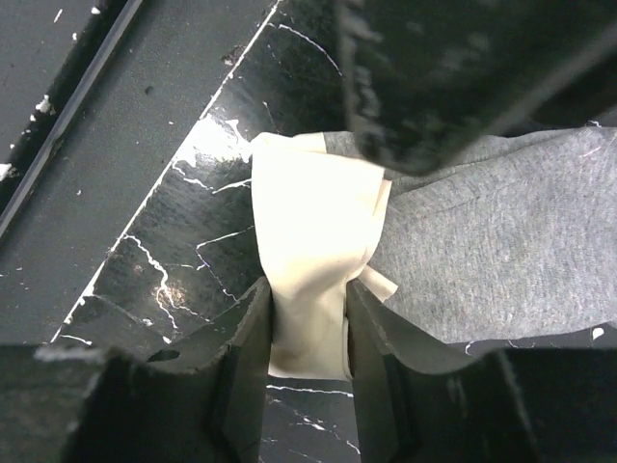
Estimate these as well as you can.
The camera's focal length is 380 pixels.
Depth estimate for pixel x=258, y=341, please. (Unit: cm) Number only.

11.0

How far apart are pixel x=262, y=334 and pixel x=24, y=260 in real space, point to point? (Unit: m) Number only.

0.115

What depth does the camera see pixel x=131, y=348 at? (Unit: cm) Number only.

15.5

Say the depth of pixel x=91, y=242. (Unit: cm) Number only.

15.6

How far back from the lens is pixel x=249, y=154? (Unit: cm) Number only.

13.8

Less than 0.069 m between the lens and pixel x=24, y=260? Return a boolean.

False

